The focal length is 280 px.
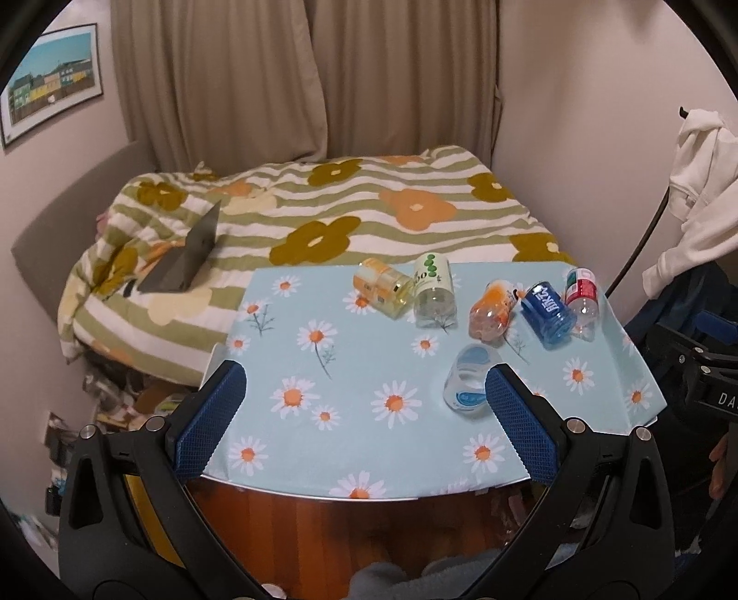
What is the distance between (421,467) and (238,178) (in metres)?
1.506

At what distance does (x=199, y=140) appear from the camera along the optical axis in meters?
1.364

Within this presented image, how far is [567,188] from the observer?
875mm

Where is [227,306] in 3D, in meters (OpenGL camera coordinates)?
(-0.388, -0.065, -0.725)

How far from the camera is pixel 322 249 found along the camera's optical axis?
2.810 feet

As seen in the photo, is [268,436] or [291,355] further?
[291,355]

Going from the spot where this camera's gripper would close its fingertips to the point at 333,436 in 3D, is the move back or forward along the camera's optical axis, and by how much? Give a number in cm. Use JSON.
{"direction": "forward", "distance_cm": 17.8}

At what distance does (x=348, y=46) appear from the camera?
109.5cm

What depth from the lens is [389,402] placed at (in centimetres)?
34.1

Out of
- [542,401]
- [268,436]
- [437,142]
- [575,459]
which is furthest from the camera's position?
[437,142]

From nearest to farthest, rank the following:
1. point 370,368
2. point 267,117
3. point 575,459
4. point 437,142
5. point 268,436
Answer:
point 575,459, point 268,436, point 370,368, point 267,117, point 437,142

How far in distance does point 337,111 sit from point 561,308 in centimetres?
146.5

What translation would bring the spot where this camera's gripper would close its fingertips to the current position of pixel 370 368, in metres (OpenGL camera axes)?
(0.005, -0.082, -0.248)

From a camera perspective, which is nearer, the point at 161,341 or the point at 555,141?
the point at 161,341

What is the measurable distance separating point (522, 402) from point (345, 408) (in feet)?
0.964

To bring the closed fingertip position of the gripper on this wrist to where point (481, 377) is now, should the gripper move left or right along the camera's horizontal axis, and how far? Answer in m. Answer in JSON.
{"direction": "right", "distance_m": 0.125}

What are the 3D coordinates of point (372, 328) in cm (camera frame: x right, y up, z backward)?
(0.8, -6.9, -42.9)

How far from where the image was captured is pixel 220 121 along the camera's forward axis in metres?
1.302

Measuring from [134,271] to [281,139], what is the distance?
101.7 cm

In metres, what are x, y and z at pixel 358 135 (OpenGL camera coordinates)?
(-0.050, 0.839, -1.466)

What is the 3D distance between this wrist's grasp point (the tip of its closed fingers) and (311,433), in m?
0.244

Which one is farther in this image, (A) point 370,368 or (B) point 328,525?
(B) point 328,525

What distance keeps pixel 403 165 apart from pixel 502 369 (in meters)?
1.402

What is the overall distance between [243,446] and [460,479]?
10.47 inches

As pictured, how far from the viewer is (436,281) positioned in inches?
16.08

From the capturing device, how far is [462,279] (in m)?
0.499

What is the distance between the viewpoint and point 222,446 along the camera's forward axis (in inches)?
11.32
